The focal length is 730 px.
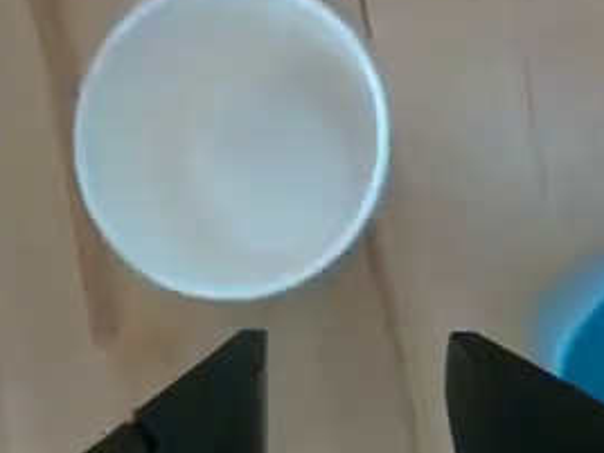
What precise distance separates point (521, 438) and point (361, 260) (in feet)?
0.75

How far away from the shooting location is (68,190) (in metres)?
0.33

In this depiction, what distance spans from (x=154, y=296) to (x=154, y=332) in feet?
0.05

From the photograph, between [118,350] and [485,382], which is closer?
[485,382]

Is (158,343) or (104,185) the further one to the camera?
(158,343)

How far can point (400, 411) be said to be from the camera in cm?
30.5

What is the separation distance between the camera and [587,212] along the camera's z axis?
295 mm

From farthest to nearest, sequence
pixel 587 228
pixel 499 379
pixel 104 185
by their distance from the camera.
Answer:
pixel 587 228 > pixel 104 185 > pixel 499 379

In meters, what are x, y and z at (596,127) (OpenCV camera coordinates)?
(0.118, -0.040, 0.295)

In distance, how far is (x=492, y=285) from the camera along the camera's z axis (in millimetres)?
300

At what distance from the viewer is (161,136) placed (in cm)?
24.3

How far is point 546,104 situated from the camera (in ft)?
0.98

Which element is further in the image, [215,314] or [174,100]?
[215,314]

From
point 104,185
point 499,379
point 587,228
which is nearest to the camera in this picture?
point 499,379

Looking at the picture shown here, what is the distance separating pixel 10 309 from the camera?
32.9cm

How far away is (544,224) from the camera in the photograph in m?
0.30

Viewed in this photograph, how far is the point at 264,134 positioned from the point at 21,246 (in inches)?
5.28

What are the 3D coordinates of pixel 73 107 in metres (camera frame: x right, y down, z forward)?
(-0.102, -0.053, 0.325)

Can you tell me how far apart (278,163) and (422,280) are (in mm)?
81

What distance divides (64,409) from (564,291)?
22.1cm

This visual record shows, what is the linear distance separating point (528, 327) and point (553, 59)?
0.359 ft

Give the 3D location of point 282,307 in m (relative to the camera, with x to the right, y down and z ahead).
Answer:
(-0.008, 0.035, 0.312)

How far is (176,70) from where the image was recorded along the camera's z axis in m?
0.24
